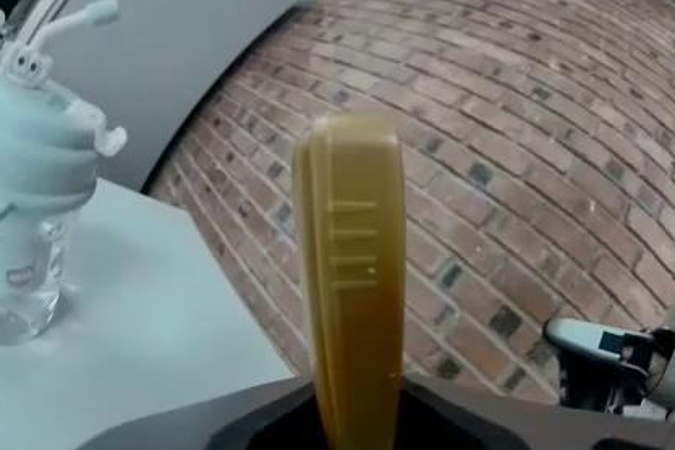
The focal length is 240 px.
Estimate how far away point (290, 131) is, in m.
0.546
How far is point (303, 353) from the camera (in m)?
0.440
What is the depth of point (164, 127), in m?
0.591
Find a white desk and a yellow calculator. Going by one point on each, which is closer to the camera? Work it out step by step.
White desk: pixel (146, 329), depth ~ 17.8 cm
Yellow calculator: pixel (352, 279), depth ~ 6.7 cm
Comparison: 6.7 < 17.8
Closer: yellow calculator
